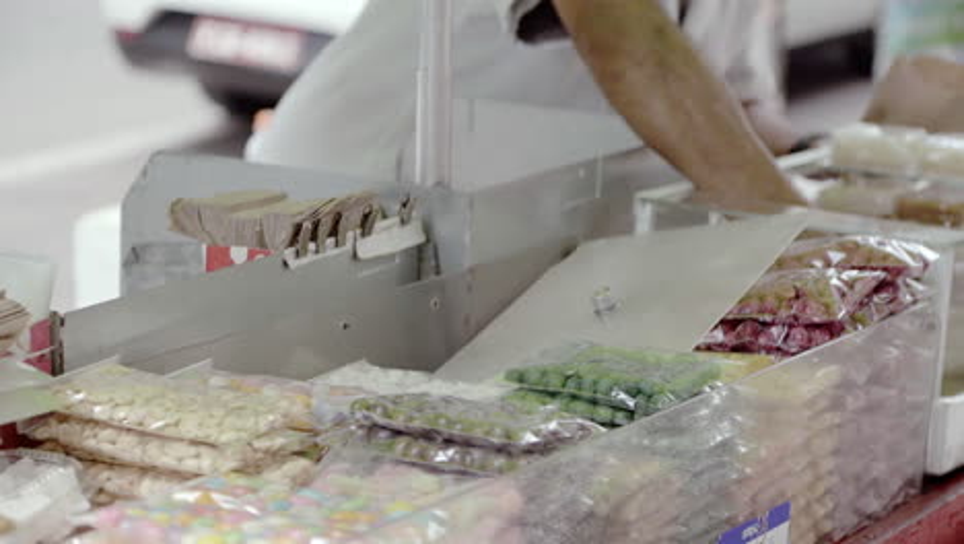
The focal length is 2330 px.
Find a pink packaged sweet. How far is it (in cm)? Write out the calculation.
Pixel: (859, 256)
Opposite edges: (783, 254), (938, 256)
Size in pixels = √((938 − 783)² + (256 − 254)²) = 155 px
Real size ≈ 11.9 cm
Depth = focal length × real size / size in pixels = 2330 × 11.9 / 155 = 178.9 cm
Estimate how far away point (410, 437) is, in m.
1.472
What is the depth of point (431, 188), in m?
1.802
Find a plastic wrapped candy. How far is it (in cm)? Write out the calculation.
Pixel: (159, 446)
Opposite edges: (27, 433), (303, 448)
Size in pixels = √((303 − 27)² + (448 − 433)²) = 276 px
Real size ≈ 17.1 cm
Depth = focal length × real size / size in pixels = 2330 × 17.1 / 276 = 144.4 cm
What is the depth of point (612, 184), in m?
1.992
